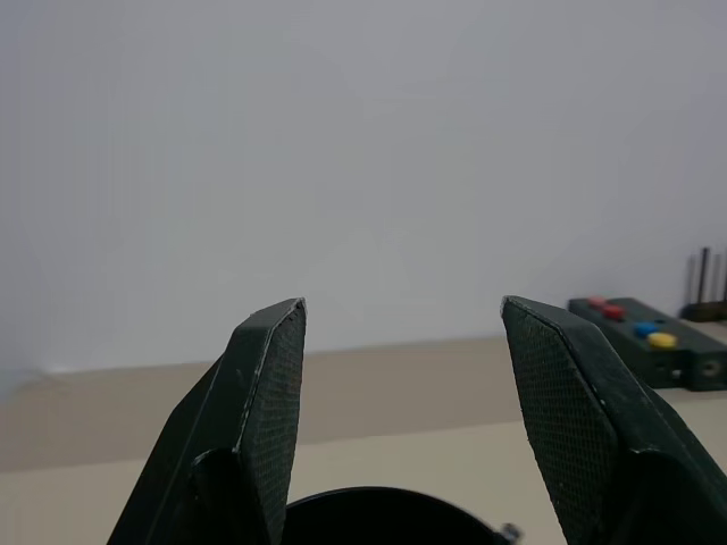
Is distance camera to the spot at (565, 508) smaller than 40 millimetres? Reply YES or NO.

NO

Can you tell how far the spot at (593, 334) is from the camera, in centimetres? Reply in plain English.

From the lens, the spot at (593, 334) is about 7.6 centimetres away.

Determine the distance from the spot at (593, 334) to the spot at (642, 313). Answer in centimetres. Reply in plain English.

From the spot at (593, 334) to the spot at (642, 313) it is 55.7 centimetres.

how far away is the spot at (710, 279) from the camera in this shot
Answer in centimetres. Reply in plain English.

The spot at (710, 279) is at a depth of 64.3 centimetres.

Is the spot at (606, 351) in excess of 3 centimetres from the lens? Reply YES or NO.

YES

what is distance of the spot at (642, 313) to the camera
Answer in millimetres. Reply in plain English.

Measured from the camera, the spot at (642, 313) is 545 millimetres away.

